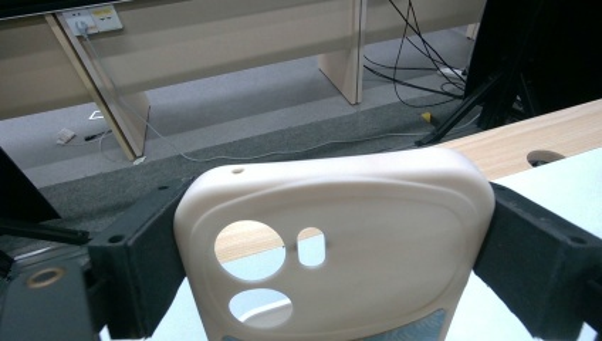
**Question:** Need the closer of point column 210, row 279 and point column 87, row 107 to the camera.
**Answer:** Point column 210, row 279.

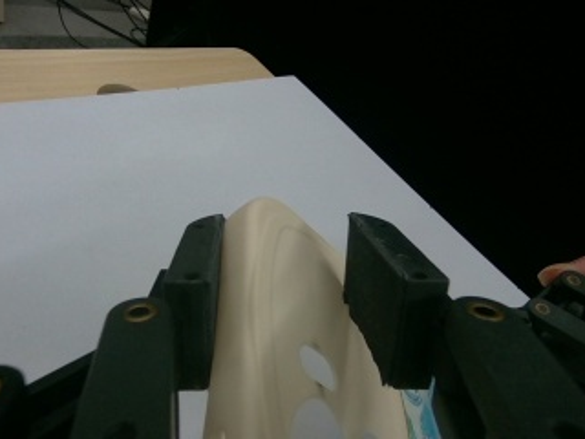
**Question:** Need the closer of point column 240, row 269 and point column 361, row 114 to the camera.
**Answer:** Point column 240, row 269.

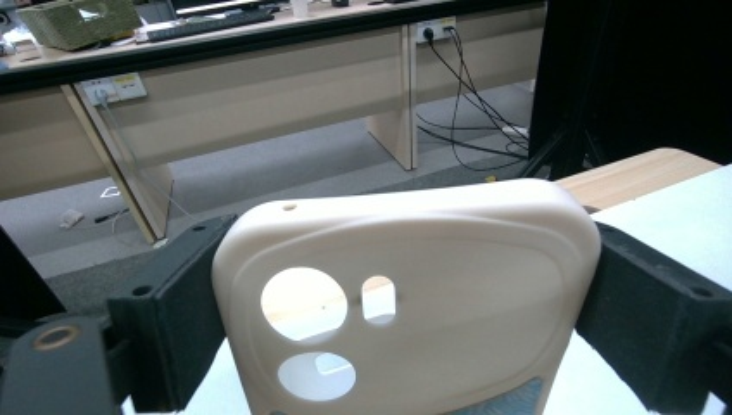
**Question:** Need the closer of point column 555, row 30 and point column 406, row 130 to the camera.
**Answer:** Point column 555, row 30.

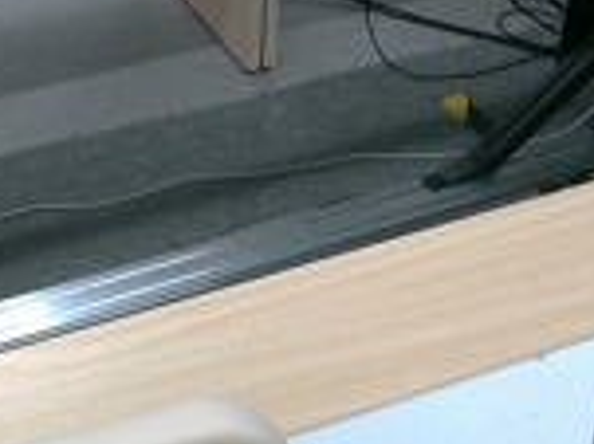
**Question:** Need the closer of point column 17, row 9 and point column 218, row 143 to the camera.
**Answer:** Point column 218, row 143.

